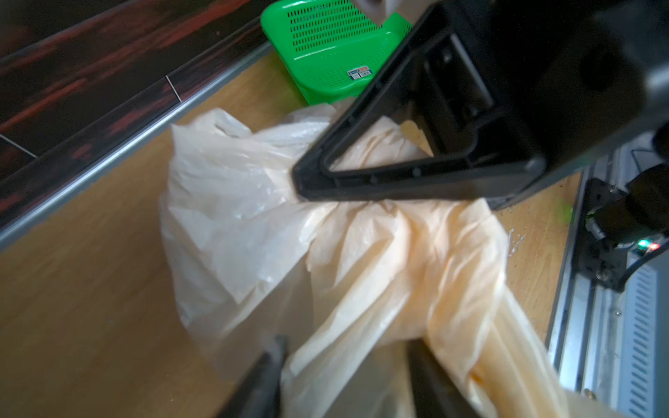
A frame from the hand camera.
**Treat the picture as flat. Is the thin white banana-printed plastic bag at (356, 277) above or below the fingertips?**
above

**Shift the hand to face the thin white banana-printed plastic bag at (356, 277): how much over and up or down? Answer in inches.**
right by 0.2 in and up by 1.3 in

